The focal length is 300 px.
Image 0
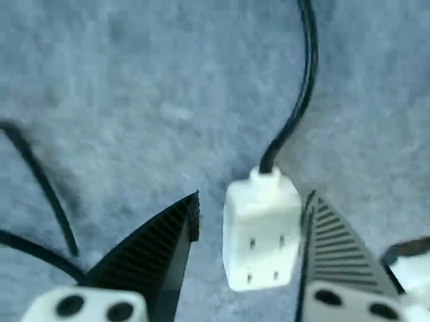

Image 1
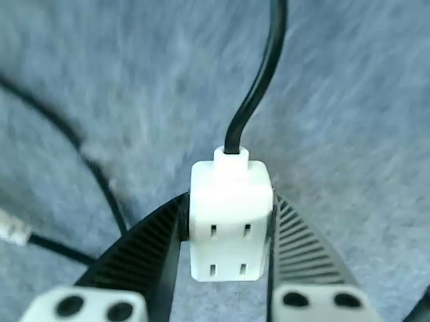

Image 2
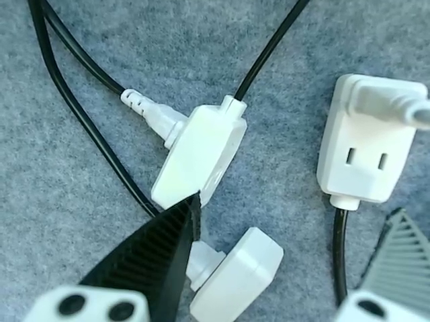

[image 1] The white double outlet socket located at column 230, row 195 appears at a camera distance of 10.7 cm.
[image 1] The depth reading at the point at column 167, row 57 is 10.3 cm.
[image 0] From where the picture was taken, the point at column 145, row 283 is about 8.6 cm away.
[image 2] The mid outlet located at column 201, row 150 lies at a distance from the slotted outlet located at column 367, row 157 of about 6.4 cm.
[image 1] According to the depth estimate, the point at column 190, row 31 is 10.0 cm from the camera.
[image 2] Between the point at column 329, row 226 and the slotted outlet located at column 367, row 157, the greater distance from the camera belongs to the point at column 329, row 226.
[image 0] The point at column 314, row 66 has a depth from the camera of 10.4 cm.
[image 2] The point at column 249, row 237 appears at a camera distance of 13.7 cm.
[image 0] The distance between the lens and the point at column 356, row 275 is 8.4 cm.
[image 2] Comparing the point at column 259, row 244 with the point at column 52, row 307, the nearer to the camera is the point at column 52, row 307.
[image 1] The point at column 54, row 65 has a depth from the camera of 10.4 cm.
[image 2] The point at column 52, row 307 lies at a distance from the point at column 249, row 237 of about 8.6 cm.
